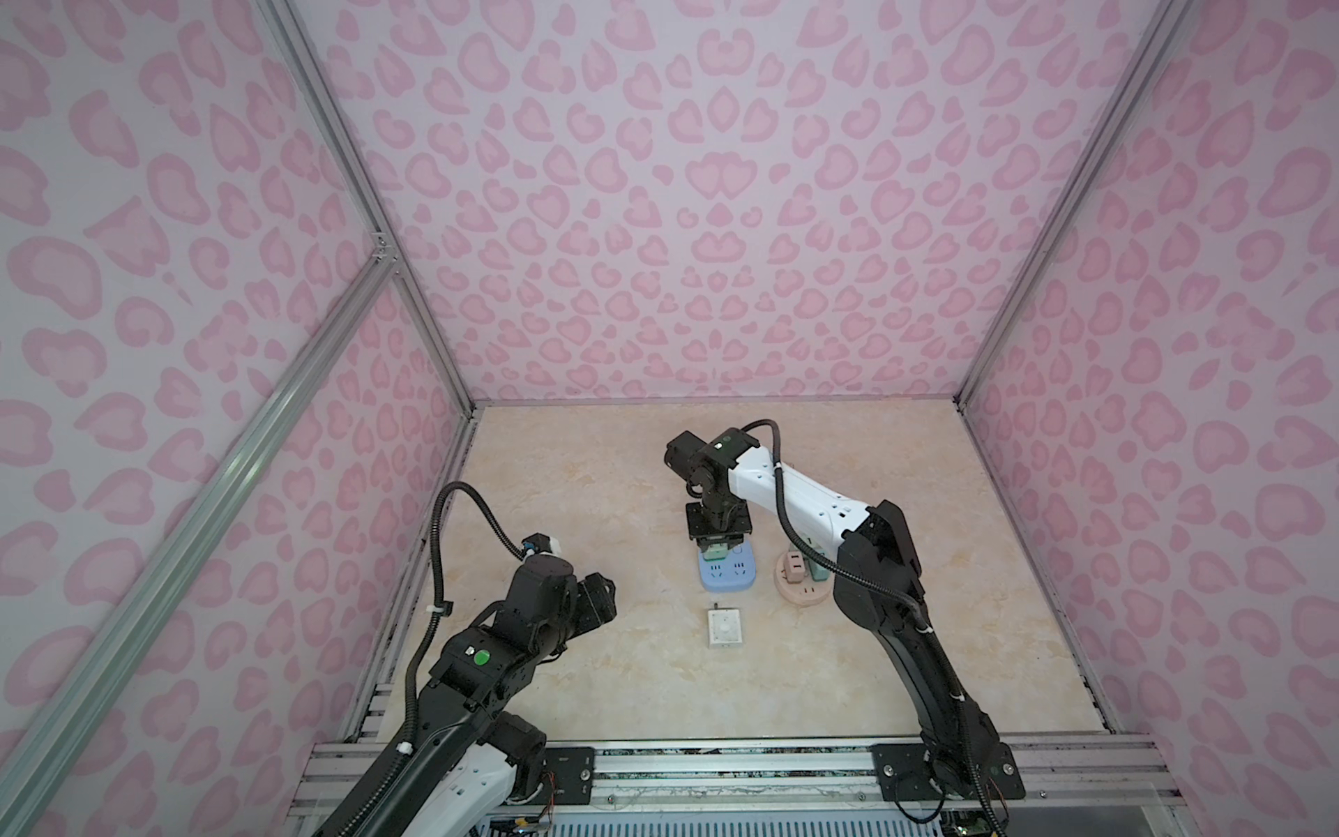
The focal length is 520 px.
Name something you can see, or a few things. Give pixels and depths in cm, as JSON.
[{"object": "white square plug adapter", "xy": [724, 626], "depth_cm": 86.2}, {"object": "diagonal aluminium frame bar", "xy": [337, 324], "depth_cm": 79.6}, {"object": "aluminium base rail", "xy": [754, 788], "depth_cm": 74.0}]
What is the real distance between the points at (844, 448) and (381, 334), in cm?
94.6
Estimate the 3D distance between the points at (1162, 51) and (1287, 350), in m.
0.45
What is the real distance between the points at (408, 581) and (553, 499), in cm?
30.7
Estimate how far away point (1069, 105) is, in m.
0.80
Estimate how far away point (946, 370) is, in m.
1.21
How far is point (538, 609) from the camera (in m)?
0.58
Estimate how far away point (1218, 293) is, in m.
0.68
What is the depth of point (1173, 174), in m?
0.74
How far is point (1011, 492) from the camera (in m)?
1.11
